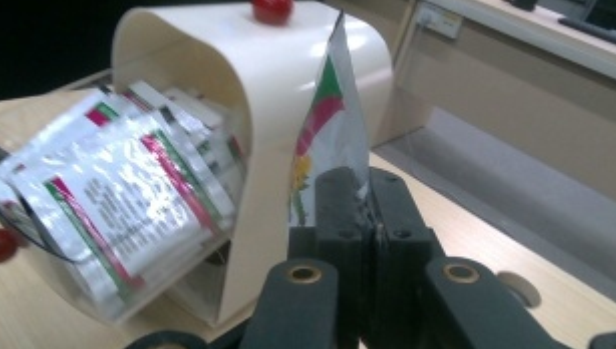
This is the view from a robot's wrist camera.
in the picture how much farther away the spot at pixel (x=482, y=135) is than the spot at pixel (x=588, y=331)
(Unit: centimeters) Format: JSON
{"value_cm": 187.7}
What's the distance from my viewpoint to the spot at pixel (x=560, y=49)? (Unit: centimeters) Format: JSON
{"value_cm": 131.4}
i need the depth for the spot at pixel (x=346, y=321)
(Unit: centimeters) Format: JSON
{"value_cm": 7.9}
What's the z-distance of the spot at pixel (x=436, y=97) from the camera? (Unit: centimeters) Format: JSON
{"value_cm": 164.4}
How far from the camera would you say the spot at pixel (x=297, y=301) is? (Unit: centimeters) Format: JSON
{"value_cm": 6.4}
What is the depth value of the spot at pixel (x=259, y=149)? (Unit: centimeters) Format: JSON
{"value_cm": 22.7}
